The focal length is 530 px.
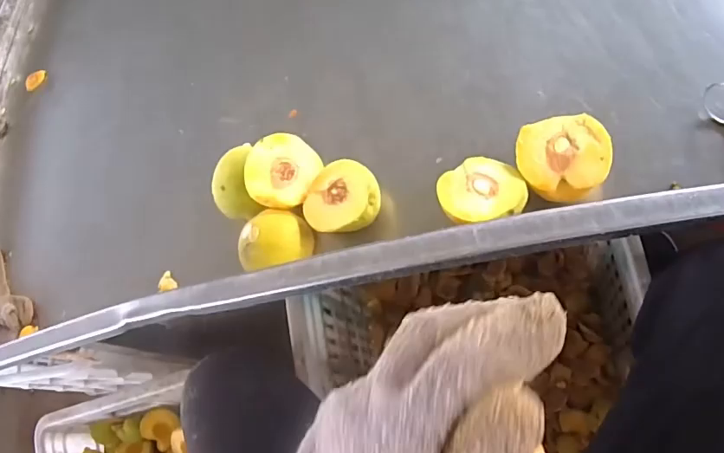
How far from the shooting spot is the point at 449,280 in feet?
2.449

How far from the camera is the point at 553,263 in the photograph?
71.2cm

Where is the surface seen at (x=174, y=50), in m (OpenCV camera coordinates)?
(-0.218, -0.213, 0.577)

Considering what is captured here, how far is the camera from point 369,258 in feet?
1.154

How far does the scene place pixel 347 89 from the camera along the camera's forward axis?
470mm

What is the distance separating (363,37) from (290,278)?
0.819 feet

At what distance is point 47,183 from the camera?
59.2 cm

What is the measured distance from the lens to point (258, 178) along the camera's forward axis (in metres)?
0.414

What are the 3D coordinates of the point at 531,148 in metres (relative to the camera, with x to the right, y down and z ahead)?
(0.117, -0.057, 0.359)

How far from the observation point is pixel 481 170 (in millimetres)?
371

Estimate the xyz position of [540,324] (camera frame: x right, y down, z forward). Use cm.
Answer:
(6.2, 3.3, 17.5)

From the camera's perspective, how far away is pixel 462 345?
0.563 ft

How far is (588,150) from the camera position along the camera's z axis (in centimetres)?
33.8
